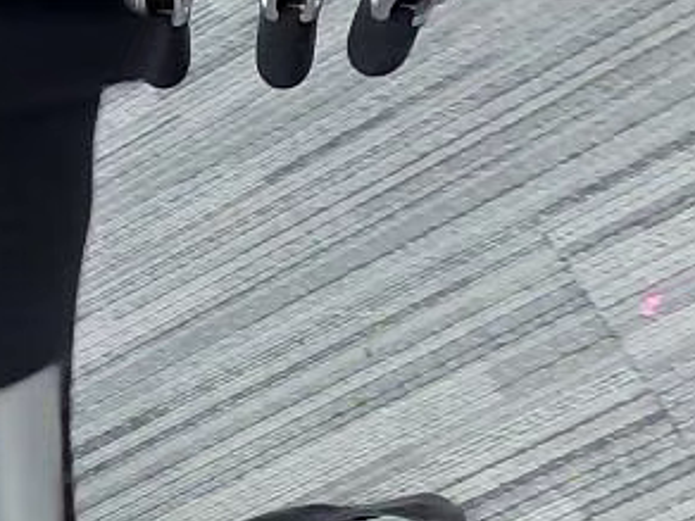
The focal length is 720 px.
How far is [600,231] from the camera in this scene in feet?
1.965

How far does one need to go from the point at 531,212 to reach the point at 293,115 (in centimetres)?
20.6

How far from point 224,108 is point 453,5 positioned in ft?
0.687

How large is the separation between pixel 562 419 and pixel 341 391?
0.159 m

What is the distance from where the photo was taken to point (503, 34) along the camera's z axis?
62.9 cm

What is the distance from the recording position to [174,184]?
0.620m

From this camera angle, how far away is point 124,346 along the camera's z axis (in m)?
0.595

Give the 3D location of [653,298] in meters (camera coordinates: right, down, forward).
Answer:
(0.216, 0.027, 0.592)

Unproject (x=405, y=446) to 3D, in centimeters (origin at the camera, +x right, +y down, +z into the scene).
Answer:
(4.1, 14.2, 57.7)

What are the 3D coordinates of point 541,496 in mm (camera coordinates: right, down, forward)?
(135, 171, 570)

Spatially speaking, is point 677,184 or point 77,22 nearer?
point 77,22

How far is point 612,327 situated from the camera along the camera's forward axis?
589mm

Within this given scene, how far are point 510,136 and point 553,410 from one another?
0.213 meters

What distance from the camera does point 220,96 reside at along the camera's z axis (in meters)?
0.633

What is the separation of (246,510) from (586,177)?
370 mm

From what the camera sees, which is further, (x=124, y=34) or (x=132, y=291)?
(x=132, y=291)

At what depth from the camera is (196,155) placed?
0.624 meters

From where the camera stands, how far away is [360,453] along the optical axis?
22.67 inches

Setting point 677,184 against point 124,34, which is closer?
point 124,34

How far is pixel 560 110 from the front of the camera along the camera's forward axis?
2.019 feet

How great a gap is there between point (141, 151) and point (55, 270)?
0.606 m
